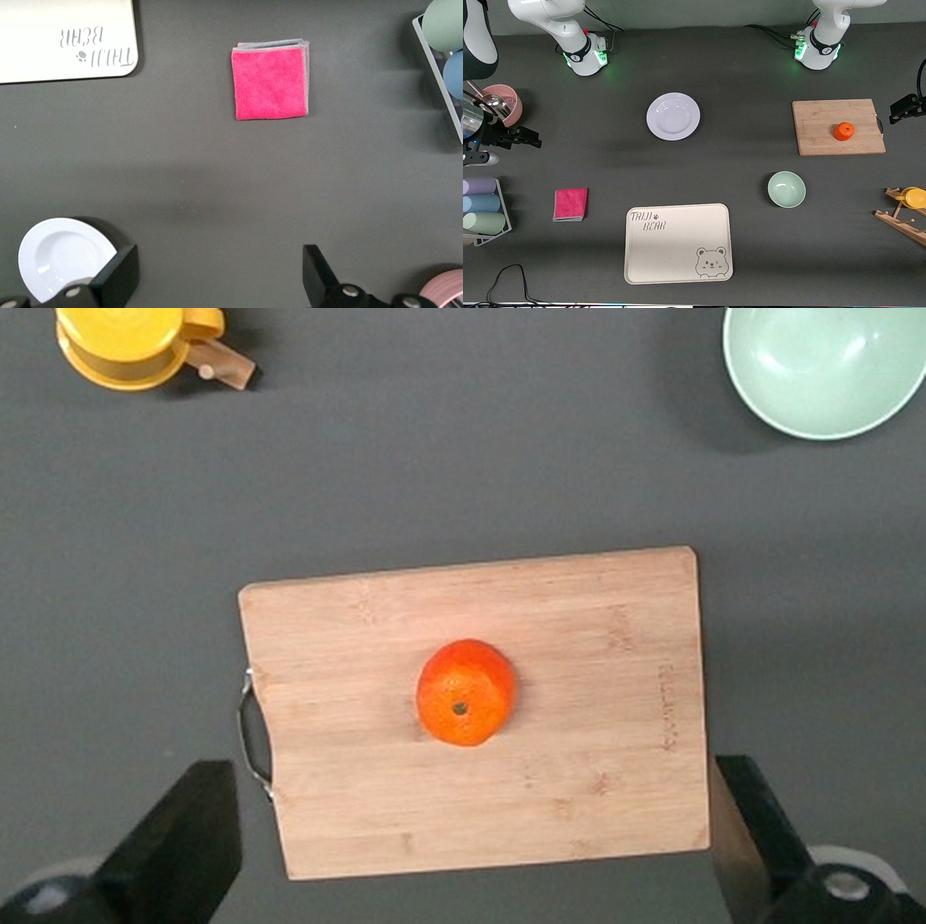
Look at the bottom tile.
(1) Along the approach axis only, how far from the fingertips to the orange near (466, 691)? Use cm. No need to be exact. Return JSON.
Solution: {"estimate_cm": 37}
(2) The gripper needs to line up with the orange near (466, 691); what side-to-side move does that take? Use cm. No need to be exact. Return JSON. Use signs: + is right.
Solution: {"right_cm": -3}
